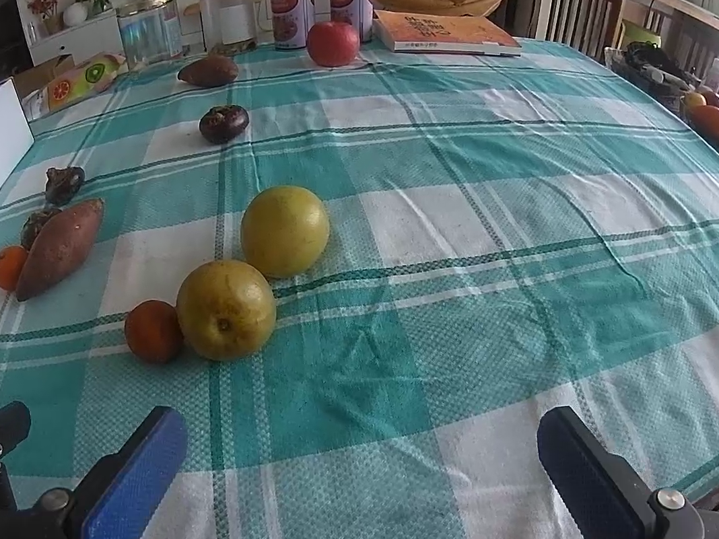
Which one's further back, the yellow-green fruit at [285, 223] or the cloth at [539, 241]? Answer: cloth
How much is the width of the yellow-green fruit at [285, 223] in millimeters? Number only. Answer: 48
